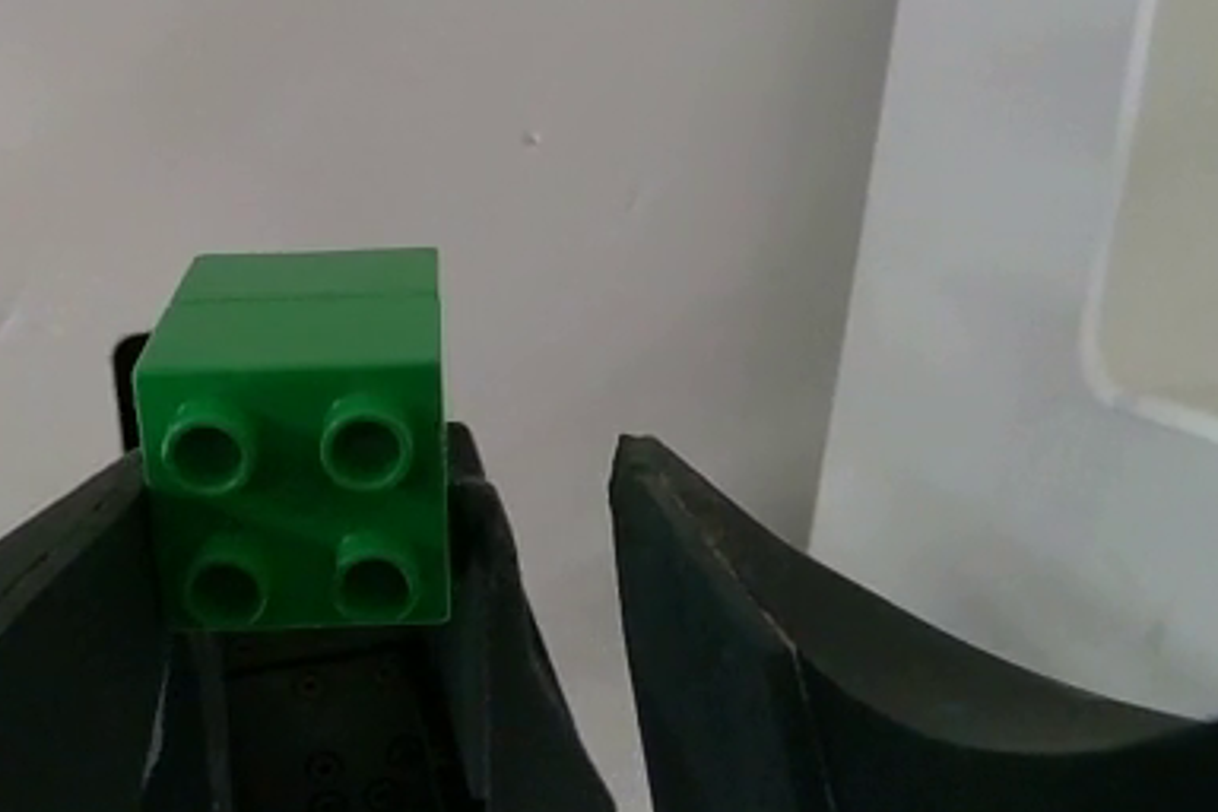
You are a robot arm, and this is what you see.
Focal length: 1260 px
What's the minimum gripper opening that fits around the green brick at pixel 290,388 (cm)?
3.0
Compute the real length of the green brick at pixel 290,388. Use cm.
4.3
